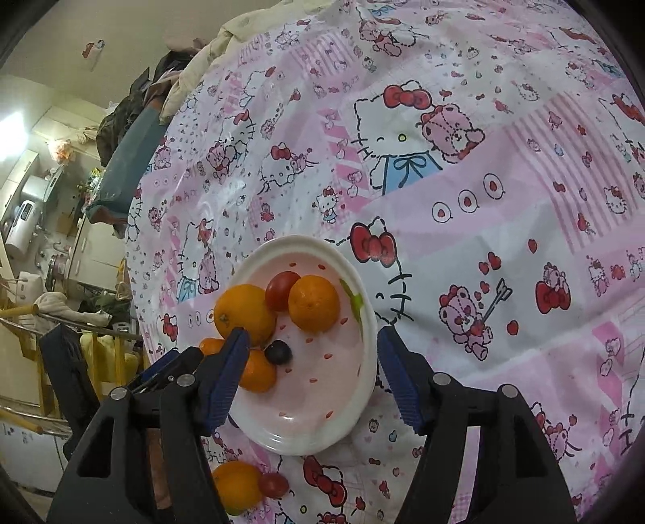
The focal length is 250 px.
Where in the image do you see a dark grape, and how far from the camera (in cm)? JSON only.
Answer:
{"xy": [278, 352], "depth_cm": 21.4}

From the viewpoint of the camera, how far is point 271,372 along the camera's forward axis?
216 millimetres

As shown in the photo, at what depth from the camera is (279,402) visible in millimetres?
214

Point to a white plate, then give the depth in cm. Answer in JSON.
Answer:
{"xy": [355, 410], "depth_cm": 14.7}

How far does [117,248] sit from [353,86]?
2.644m

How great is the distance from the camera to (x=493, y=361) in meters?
0.120

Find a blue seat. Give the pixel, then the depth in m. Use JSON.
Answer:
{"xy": [124, 161], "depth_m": 0.446}

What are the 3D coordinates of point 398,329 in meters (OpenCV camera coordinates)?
(0.060, 0.043, 0.165)

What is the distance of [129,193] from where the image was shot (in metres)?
0.435

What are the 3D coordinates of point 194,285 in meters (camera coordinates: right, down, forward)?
(-0.170, 0.024, 0.329)

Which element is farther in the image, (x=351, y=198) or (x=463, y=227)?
(x=351, y=198)

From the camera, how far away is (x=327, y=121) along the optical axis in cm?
25.9

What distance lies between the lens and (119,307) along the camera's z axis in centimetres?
173.5

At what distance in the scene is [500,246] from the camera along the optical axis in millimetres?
123

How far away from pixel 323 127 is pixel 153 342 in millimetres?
440

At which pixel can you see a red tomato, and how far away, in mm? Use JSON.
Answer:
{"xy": [281, 290], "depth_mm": 217}

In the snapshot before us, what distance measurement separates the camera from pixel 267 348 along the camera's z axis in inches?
8.58

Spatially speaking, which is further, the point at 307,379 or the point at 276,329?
the point at 276,329

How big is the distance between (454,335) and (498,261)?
56mm

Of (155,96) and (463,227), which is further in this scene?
(155,96)

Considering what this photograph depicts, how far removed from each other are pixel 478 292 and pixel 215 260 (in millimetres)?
295

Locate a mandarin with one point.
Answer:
(236, 486)
